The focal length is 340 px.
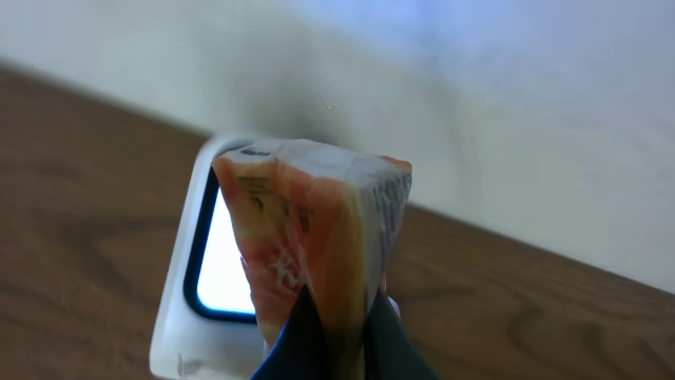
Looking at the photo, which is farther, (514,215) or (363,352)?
(514,215)

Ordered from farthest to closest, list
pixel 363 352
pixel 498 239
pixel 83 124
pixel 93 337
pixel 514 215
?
pixel 498 239 > pixel 514 215 > pixel 83 124 > pixel 93 337 > pixel 363 352

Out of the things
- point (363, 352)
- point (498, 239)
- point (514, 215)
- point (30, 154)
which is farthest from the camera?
point (498, 239)

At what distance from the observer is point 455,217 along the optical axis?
318mm

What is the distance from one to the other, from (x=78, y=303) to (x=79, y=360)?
0.03m

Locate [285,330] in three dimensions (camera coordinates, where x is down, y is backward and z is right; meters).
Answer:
(0.029, -0.070, -0.010)

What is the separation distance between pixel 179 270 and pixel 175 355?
0.115ft

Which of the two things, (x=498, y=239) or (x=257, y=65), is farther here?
(x=498, y=239)

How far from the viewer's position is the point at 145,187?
9.38 inches

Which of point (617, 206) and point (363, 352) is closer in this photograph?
point (363, 352)

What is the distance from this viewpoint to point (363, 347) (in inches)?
3.12

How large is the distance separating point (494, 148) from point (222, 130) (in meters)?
0.19

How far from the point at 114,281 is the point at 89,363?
4.4 centimetres

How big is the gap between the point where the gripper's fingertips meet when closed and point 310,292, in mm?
16

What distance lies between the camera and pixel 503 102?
0.648 feet

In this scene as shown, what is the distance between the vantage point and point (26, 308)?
183mm

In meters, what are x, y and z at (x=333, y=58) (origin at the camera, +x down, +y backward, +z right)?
(-0.074, -0.195, 0.000)

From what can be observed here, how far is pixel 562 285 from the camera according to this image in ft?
1.13

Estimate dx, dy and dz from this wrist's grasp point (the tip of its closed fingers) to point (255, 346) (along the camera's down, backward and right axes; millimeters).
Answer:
(37, -60, -35)

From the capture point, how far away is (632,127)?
0.20m

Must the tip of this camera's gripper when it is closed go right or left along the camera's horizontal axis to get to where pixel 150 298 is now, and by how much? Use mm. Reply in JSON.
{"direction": "left", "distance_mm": 111}

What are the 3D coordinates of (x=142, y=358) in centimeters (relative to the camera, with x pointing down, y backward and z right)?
(9.5, -19.0, -10.8)

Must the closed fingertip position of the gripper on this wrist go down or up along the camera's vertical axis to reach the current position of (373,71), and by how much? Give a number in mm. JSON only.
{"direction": "up", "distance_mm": 102}

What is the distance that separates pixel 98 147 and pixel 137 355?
144 millimetres

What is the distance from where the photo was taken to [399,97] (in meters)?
0.21

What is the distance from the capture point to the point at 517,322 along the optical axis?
0.982 feet

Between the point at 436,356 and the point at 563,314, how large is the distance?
16.0 cm
